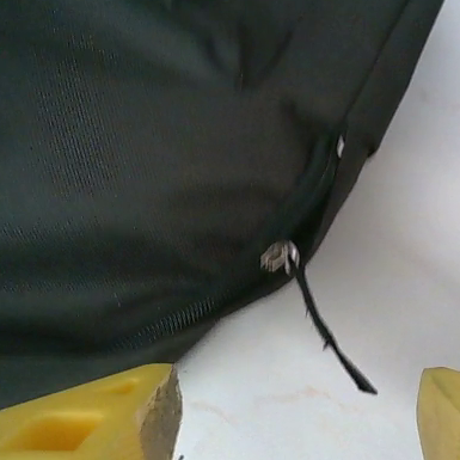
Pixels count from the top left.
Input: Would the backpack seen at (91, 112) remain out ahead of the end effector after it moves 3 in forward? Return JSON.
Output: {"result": true}
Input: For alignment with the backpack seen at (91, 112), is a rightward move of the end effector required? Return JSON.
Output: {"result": false}
